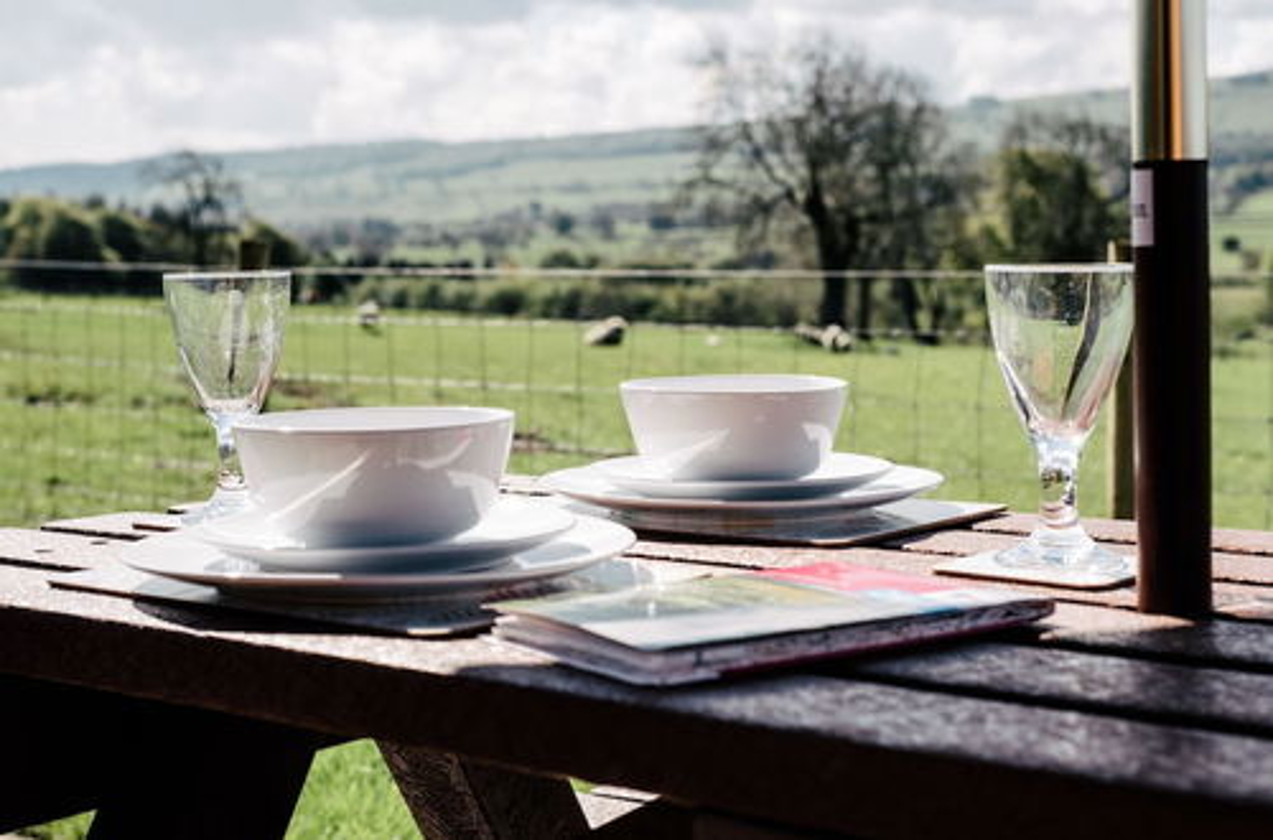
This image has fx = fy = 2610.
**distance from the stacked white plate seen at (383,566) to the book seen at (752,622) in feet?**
Roughly 0.8 feet

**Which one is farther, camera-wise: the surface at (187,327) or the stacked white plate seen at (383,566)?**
The surface at (187,327)

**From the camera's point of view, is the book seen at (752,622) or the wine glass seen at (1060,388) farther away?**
The wine glass

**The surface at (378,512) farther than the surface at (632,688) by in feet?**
Roughly 0.7 feet

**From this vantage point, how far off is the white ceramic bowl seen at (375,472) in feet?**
Roughly 4.5 feet

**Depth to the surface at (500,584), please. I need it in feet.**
Roughly 4.5 feet

